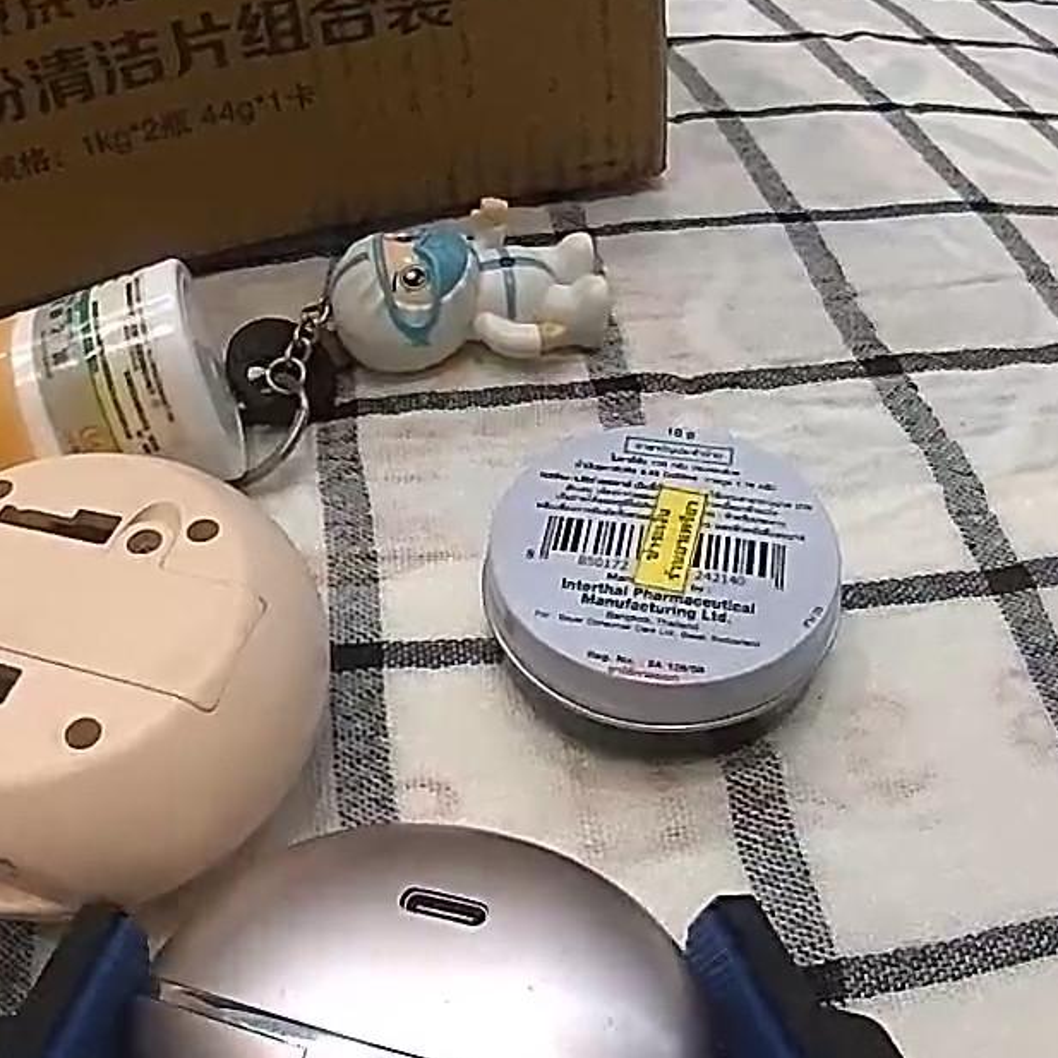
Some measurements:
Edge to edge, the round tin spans 2 inches.
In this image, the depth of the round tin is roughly 5 inches.
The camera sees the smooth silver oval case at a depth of 4 inches.
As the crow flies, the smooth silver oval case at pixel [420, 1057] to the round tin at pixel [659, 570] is 3 inches.
